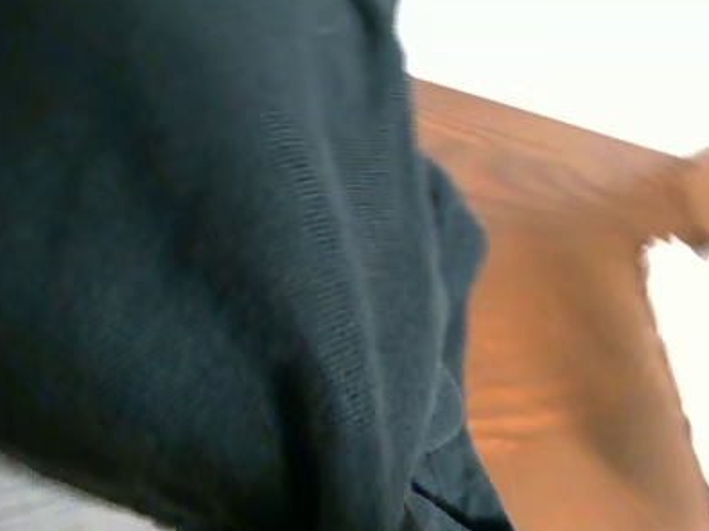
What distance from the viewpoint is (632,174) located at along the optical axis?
0.866 metres

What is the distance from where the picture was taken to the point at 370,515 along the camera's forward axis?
71 mm

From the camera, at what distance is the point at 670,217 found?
90.7 cm

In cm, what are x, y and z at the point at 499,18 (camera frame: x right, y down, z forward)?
(12.3, -21.0, 51.1)

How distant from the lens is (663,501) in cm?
61.8

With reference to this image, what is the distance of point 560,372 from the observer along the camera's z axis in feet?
1.877

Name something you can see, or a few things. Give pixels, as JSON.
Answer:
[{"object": "T-shirt", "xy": [140, 235]}]

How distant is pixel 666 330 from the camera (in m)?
0.759

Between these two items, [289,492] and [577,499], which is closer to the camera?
[289,492]

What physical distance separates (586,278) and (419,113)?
0.278m

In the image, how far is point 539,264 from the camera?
611 millimetres

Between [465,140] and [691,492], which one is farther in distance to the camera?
[691,492]

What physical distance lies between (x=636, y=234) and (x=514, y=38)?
0.383 metres

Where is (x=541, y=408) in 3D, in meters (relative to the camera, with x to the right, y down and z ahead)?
(0.167, 0.129, 0.530)

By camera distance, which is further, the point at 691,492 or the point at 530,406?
the point at 691,492

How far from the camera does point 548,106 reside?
0.702 m

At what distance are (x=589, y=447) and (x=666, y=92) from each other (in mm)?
453

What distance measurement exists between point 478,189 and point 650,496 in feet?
1.190
